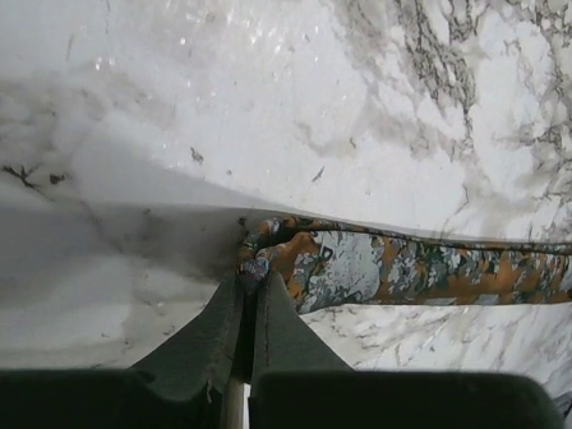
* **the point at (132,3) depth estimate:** 12.0 centimeters
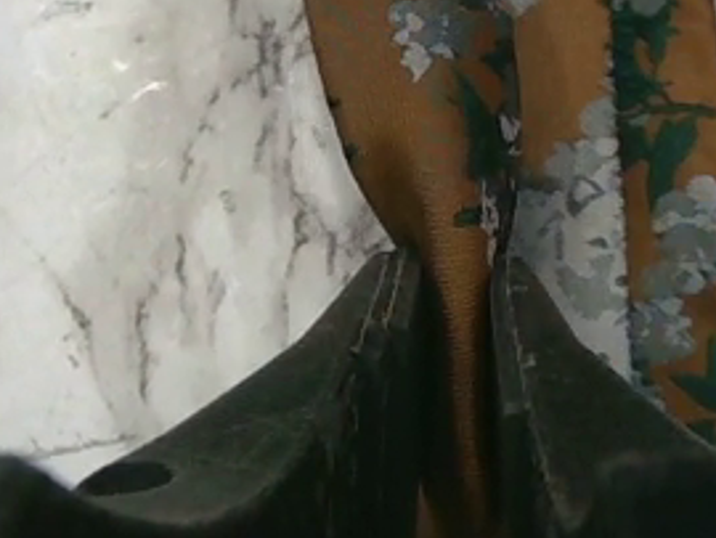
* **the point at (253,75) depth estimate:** 19.8 centimeters
